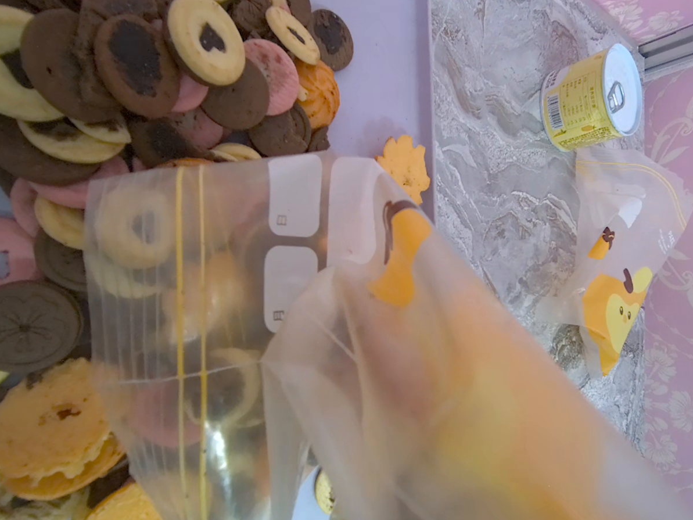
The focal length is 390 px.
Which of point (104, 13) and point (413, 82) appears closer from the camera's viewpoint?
point (104, 13)

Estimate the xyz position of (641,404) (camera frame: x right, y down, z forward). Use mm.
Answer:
(389, 179, 457)

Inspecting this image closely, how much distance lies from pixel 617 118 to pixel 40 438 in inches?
16.35

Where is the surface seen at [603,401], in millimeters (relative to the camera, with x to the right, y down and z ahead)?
(297, 153, 406)

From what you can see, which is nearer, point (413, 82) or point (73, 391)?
point (73, 391)

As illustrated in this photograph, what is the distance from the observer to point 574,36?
0.39m

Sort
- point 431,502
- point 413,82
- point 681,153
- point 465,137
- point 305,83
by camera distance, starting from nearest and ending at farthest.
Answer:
1. point 431,502
2. point 305,83
3. point 413,82
4. point 465,137
5. point 681,153

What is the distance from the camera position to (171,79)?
0.532 feet

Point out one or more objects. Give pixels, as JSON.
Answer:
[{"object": "bag", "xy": [232, 347]}]

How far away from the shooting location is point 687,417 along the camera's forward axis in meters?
0.47

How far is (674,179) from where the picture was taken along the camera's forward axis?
0.36 metres

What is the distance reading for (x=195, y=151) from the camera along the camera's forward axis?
17.6cm

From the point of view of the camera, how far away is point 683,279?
0.48 meters

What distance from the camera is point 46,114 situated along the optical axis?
145 millimetres

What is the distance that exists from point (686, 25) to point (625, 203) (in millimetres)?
354

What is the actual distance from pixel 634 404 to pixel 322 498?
0.45 m

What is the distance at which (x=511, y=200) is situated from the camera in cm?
32.7

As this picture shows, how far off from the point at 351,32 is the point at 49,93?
16.4 centimetres
